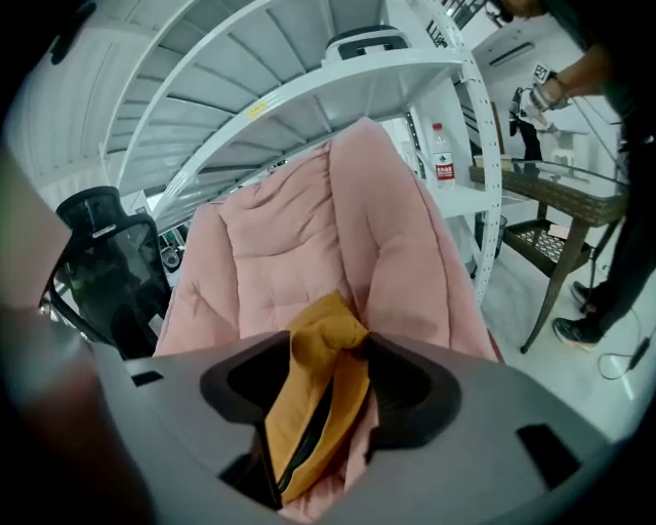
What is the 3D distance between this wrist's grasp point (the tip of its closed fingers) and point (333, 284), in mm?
214

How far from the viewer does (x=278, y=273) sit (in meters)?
0.392

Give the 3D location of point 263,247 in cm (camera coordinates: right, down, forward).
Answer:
(-17.7, -2.7, 39.9)

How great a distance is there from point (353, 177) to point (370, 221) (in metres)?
0.106

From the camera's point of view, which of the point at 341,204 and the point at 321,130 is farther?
the point at 321,130

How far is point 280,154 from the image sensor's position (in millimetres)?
834

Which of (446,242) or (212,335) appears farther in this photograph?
(212,335)

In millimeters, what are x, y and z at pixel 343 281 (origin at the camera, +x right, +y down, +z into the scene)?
(30, 49, 314)

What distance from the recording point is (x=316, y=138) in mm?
764

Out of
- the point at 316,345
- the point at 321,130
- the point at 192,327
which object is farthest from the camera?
the point at 321,130

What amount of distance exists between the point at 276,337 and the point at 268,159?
1.087m

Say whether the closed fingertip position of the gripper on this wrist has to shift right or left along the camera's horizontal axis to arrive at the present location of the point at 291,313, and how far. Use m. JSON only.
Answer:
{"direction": "left", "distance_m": 0.088}

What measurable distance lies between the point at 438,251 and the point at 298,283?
299 millimetres

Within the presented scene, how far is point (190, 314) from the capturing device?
1.026ft

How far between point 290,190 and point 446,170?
1.624ft

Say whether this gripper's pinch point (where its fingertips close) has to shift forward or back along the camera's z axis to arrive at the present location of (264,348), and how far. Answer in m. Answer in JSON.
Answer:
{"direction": "back", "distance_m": 0.043}

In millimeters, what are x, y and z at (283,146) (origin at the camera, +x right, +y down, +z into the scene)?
(-258, -626, 738)

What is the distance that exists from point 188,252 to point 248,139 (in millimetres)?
467

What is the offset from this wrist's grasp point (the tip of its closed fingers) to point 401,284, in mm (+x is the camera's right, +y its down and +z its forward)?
(83, -25, 47)

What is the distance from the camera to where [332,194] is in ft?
1.085

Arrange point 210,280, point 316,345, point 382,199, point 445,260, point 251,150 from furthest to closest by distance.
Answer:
point 251,150 > point 210,280 > point 382,199 > point 445,260 > point 316,345

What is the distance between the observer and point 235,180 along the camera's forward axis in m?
0.943

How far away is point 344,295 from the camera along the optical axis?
1.015 feet

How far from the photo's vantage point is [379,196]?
0.203 meters

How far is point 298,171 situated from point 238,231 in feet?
0.781

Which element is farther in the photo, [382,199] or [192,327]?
[192,327]

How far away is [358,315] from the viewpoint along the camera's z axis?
28.9cm
